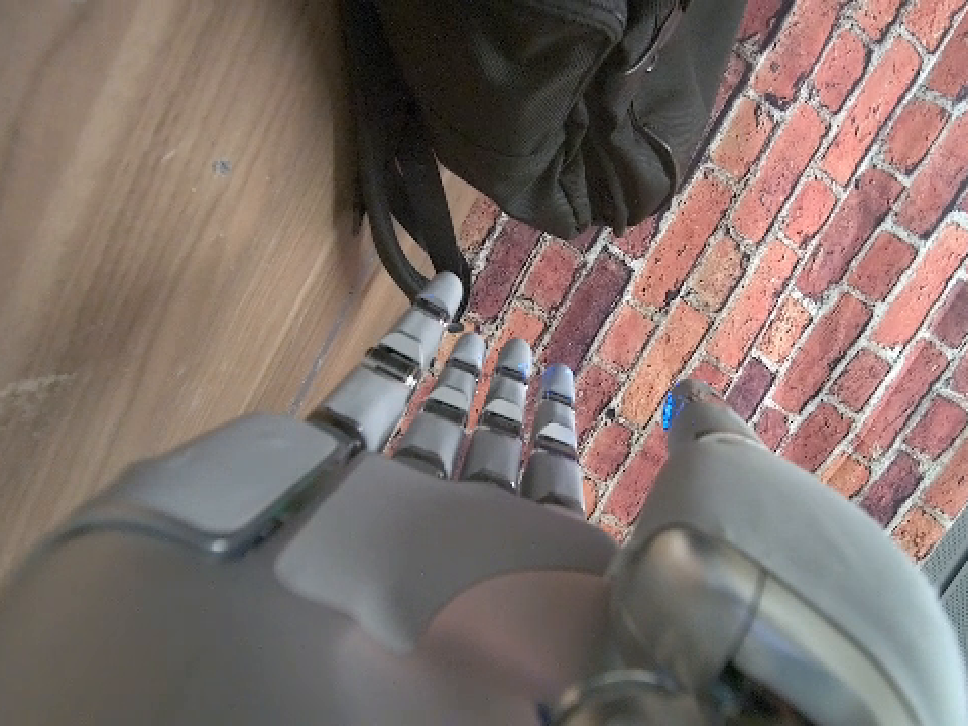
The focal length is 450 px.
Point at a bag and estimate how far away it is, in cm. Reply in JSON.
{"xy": [551, 91], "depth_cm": 18.1}
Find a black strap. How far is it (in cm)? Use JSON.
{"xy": [404, 192], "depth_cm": 32.5}
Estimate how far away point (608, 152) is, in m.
0.266
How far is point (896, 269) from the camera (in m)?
0.655
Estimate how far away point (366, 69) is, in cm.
22.7
